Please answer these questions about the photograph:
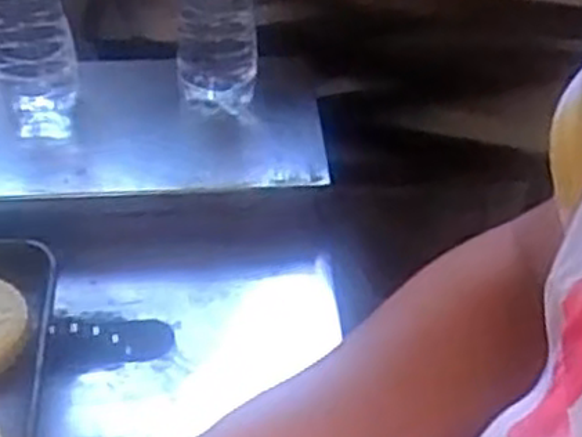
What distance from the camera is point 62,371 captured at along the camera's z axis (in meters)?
0.629

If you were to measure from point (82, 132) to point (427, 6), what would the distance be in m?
0.385

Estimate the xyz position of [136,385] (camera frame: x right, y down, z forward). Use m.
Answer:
(-0.106, 0.113, 0.632)

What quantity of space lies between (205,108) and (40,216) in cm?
16.4

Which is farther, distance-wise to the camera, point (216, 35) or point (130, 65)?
point (130, 65)

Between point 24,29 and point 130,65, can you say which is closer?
point 24,29

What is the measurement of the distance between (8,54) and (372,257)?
0.522 metres

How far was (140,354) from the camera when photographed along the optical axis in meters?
0.647

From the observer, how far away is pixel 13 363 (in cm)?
61.1

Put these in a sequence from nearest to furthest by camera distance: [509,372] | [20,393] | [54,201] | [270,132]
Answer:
1. [509,372]
2. [20,393]
3. [54,201]
4. [270,132]

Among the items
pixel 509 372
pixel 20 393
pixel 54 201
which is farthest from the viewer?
pixel 54 201

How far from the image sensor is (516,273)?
44.8 centimetres

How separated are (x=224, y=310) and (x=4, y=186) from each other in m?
0.216

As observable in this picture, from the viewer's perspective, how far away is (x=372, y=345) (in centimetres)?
45.9

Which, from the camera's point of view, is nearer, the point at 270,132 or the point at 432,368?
the point at 432,368

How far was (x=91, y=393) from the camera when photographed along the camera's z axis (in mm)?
623

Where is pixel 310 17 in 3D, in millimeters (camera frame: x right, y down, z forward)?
(19, -202, 915)

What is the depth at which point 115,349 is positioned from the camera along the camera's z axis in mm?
646

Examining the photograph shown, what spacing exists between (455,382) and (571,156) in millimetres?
179

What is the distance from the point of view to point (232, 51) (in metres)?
0.730

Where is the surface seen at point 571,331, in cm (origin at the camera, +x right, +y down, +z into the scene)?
(8.4, 3.4, 27.9)

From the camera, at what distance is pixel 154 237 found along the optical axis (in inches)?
28.42

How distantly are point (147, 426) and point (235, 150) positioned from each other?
0.241 metres
